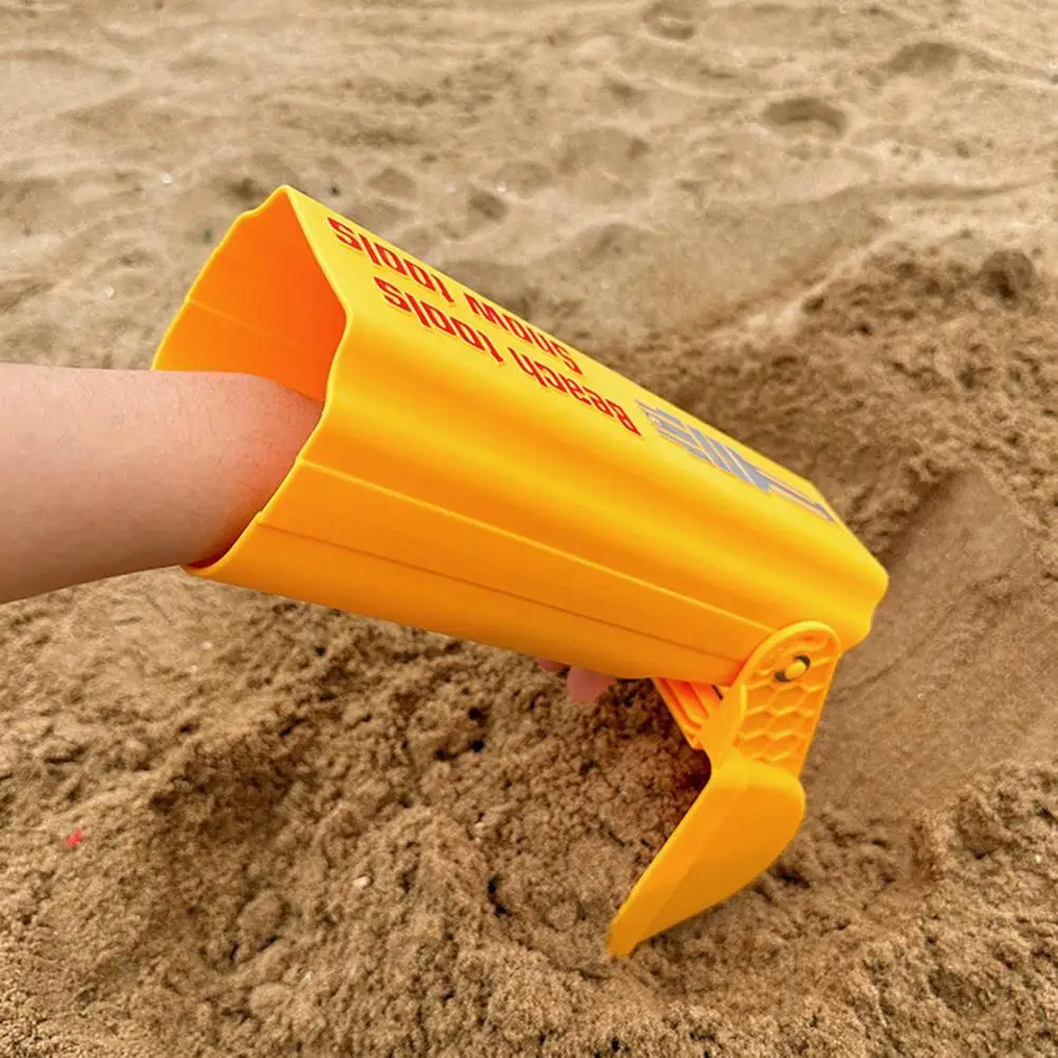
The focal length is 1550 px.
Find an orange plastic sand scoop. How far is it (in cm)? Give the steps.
Pixel: (536, 515)
Edge pixels: (212, 256), (811, 738)
Apparent size = sqrt((811 - 212)**2 + (738 - 256)**2) = 769 px
Actual size ~ 24.3 cm
Distance from the camera = focal length * actual size / apparent size = 1550 * 24.3 / 769 = 49.0 cm
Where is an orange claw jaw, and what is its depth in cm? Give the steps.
Pixel: (739, 781)
Edge pixels: (628, 952), (812, 623)
Apparent size = sqrt((812 - 628)**2 + (952 - 623)**2) = 377 px
Actual size ~ 13.3 cm
Distance from the camera = focal length * actual size / apparent size = 1550 * 13.3 / 377 = 54.7 cm
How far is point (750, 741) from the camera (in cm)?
54.1
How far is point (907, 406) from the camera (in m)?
0.694
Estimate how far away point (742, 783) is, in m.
0.531
